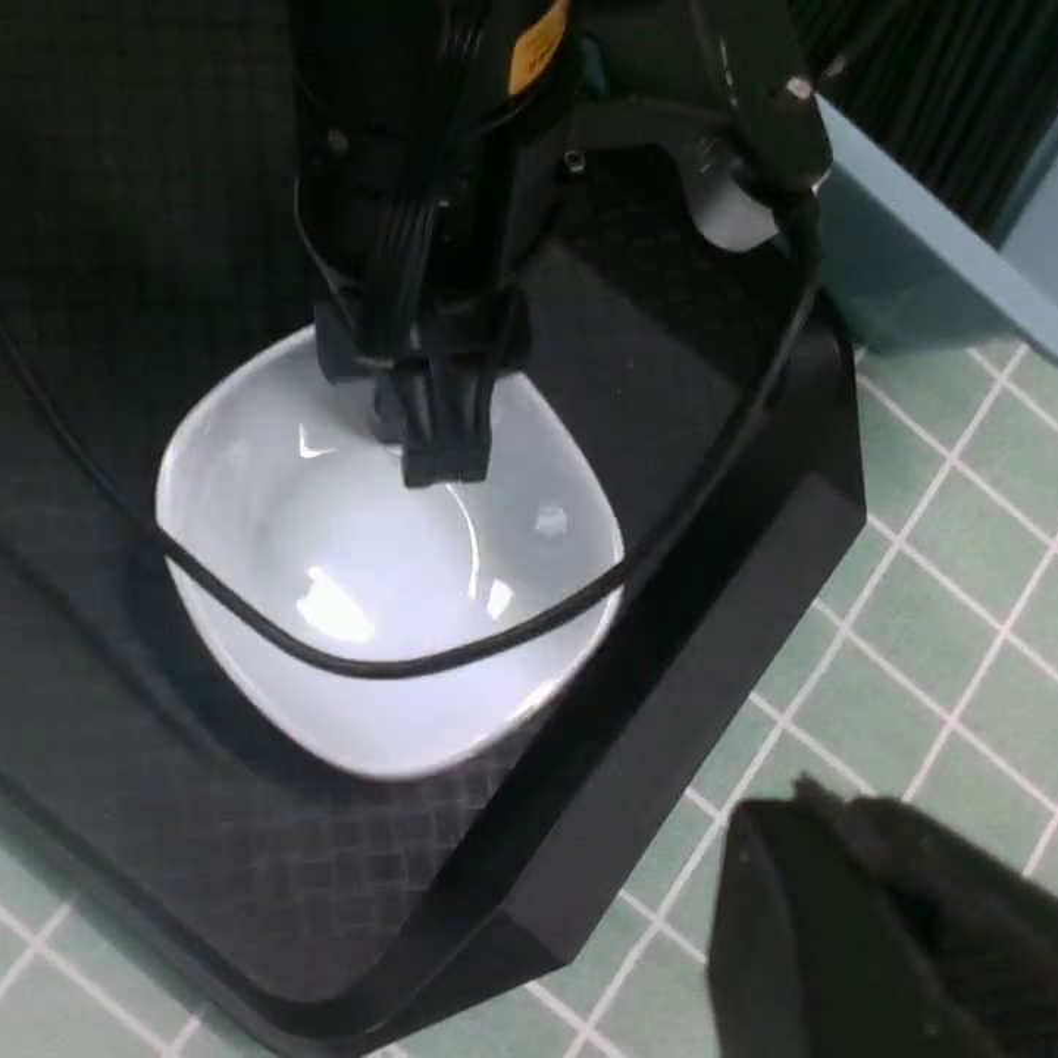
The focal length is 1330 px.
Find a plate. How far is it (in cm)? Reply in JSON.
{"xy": [378, 587], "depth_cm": 39.7}
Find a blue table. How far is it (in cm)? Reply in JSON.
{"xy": [980, 587], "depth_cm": 45.5}
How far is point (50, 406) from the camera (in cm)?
39.0
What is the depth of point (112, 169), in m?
0.415
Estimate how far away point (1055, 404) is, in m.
0.477
